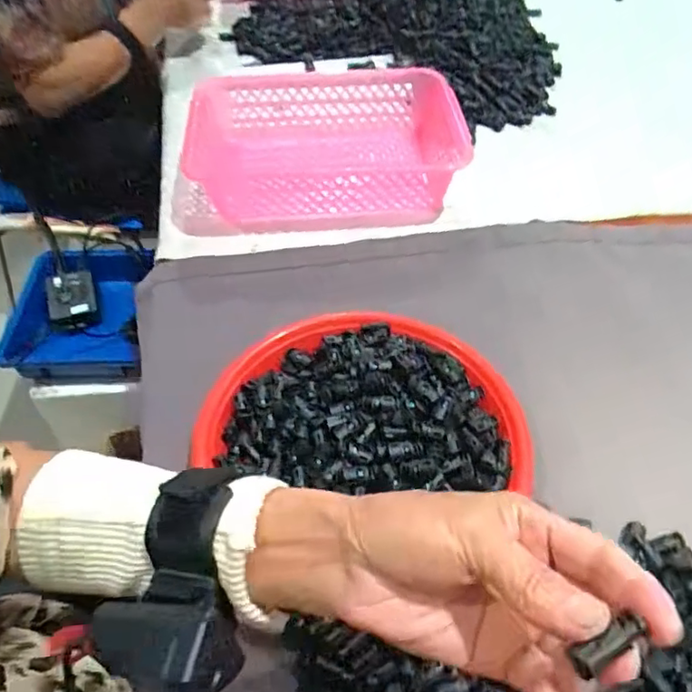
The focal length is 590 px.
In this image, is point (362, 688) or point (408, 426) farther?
point (408, 426)

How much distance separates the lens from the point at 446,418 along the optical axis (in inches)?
17.95

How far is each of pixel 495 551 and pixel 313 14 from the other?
101.6cm

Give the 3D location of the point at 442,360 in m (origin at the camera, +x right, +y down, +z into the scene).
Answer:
(0.083, 0.013, 0.504)

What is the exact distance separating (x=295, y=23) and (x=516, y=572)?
1.03 m

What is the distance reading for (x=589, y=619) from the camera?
19.3 centimetres

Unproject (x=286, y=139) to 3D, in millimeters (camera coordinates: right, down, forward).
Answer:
(-80, -279, 792)

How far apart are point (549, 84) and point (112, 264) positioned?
0.77 meters

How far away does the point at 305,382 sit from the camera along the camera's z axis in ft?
1.65

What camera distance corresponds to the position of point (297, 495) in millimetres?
271

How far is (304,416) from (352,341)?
8.9 cm

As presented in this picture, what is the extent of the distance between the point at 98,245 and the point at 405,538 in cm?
96.5

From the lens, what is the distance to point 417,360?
19.62 inches

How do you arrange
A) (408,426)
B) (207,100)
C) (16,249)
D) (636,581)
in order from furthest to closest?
(16,249) > (207,100) > (408,426) > (636,581)

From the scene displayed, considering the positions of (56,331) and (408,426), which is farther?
(56,331)

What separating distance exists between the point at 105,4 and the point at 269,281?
0.65 metres

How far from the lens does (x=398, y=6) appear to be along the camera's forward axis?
97.1 cm

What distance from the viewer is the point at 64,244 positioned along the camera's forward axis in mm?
1032

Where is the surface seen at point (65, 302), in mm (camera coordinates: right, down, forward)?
(-454, -70, 950)

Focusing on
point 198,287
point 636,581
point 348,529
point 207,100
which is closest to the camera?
point 636,581

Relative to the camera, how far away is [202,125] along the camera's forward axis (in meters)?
0.77

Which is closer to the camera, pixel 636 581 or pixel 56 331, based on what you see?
pixel 636 581

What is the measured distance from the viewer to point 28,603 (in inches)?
15.96
